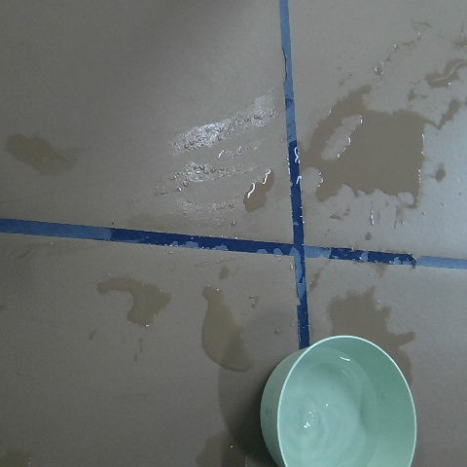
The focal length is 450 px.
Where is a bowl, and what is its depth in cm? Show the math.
Pixel: (338, 406)
Opposite edges: (262, 401), (413, 401)
Size in pixels = 413 - 262 = 151 px
Actual size ≈ 11.6 cm
Depth = focal length × actual size / size in pixels = 450 × 11.6 / 151 = 34.6 cm
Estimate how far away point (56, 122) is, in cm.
33.5
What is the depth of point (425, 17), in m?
0.508
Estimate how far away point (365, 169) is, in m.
0.429
